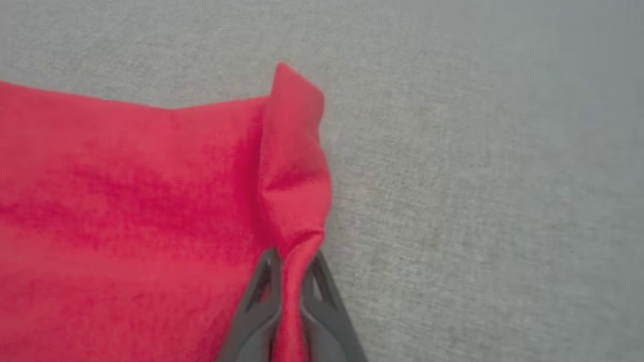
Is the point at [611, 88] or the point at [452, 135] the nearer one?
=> The point at [452, 135], it seems.
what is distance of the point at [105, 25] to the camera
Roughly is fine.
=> Depth: 205 mm.
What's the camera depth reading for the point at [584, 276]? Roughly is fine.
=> 109 mm.
